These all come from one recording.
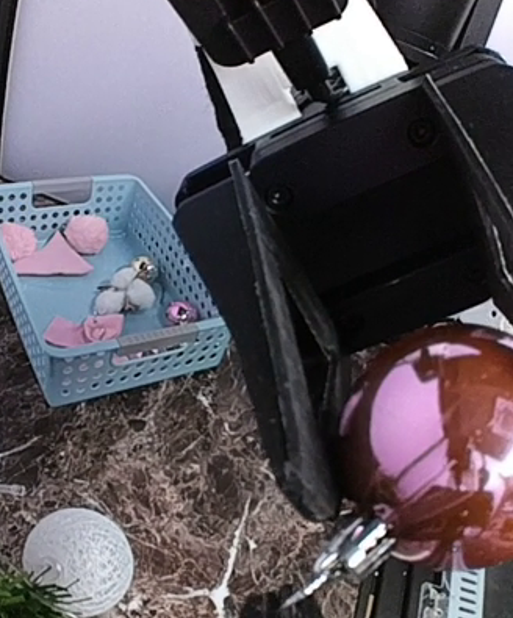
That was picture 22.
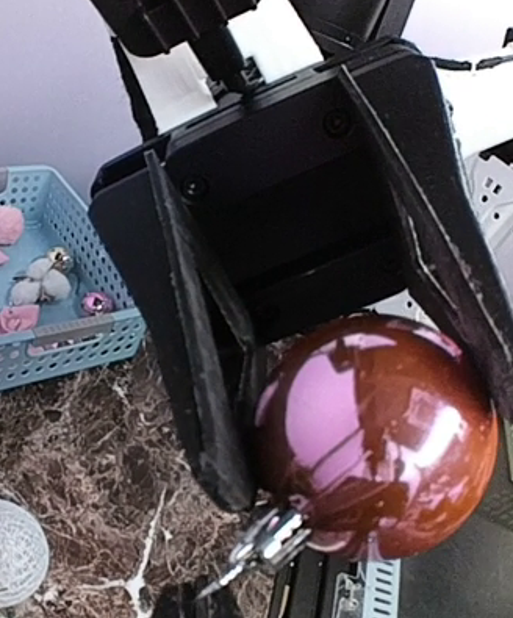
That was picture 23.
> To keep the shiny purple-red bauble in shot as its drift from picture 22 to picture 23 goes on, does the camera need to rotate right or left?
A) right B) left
B) left
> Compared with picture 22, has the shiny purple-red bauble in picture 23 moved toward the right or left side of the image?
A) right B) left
B) left
